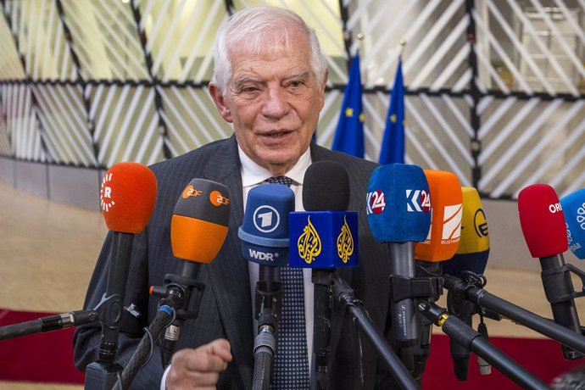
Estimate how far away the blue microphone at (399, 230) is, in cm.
130.2
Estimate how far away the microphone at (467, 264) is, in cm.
153.6
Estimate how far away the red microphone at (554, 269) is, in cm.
142.9
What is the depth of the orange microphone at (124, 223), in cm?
130.9
